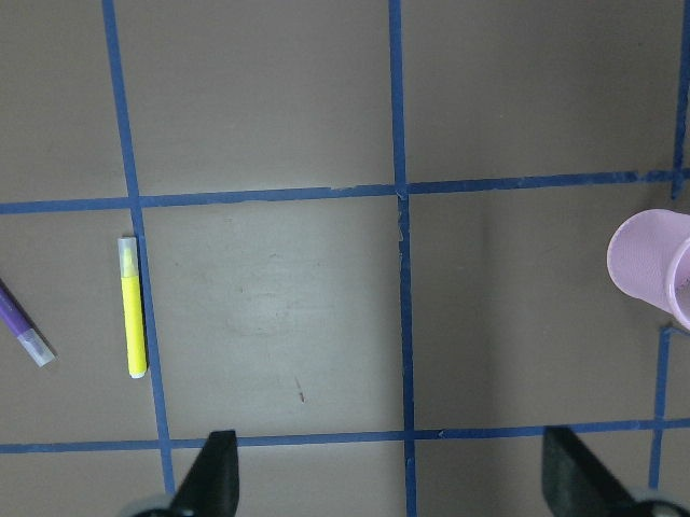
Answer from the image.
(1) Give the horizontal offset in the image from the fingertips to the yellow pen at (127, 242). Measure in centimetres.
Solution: 21.4 cm left
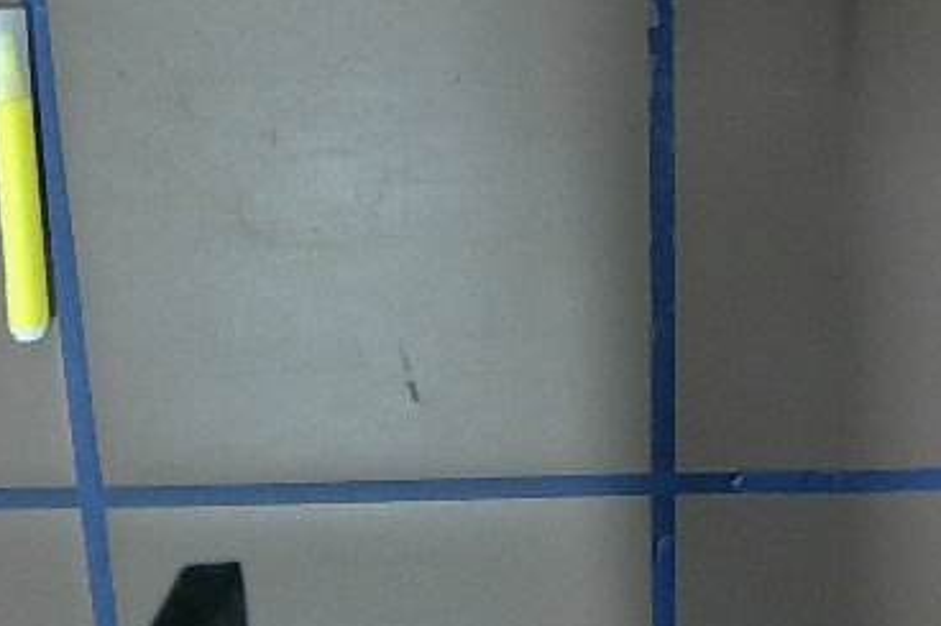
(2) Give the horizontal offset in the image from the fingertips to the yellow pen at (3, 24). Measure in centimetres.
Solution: 20.7 cm left
